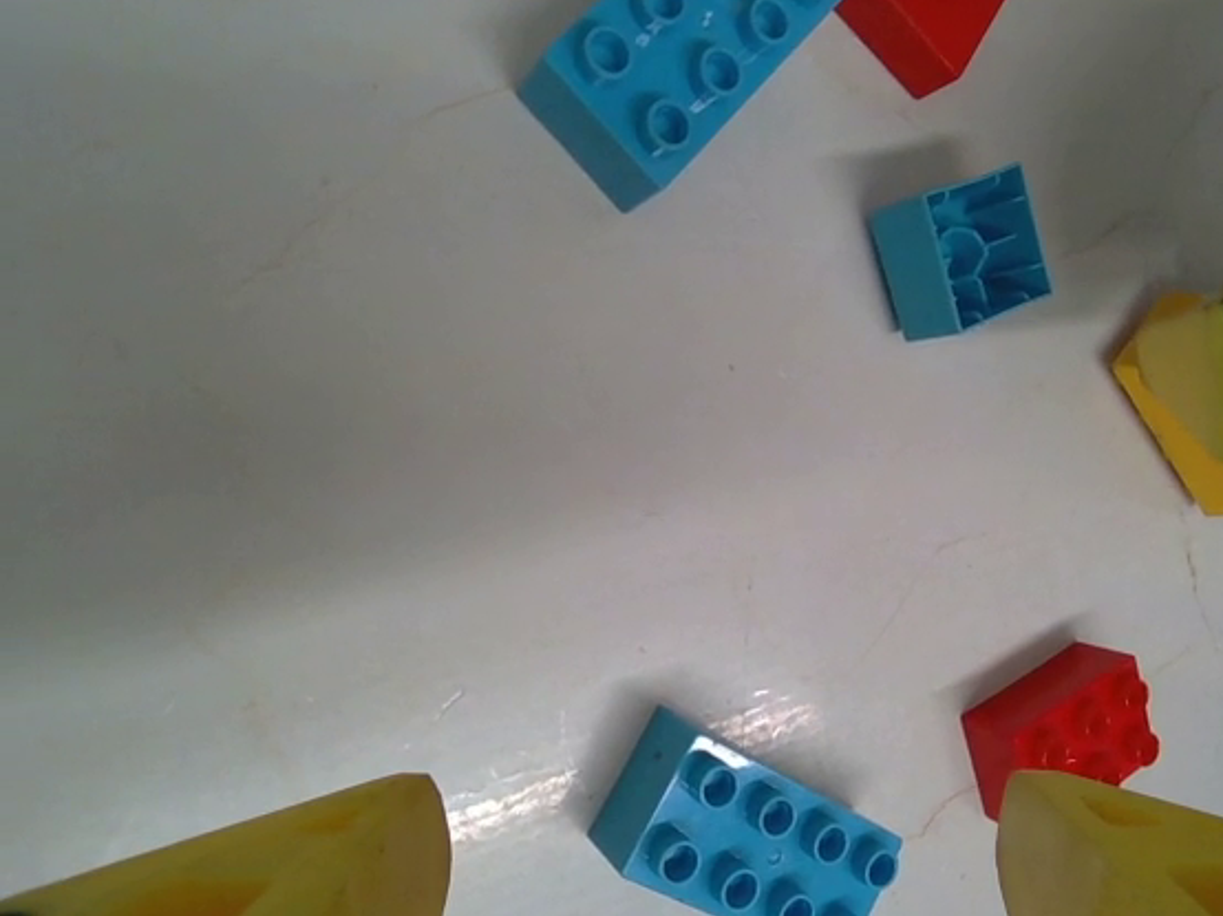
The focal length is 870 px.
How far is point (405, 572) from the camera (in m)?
0.163
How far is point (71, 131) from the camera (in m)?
0.136
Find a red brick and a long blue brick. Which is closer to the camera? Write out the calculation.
Red brick: at (1067, 725), depth ≈ 22.1 cm
Long blue brick: at (751, 839), depth ≈ 18.0 cm
Depths: 18.0 < 22.1
Closer to the camera: long blue brick
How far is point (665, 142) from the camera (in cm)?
15.8
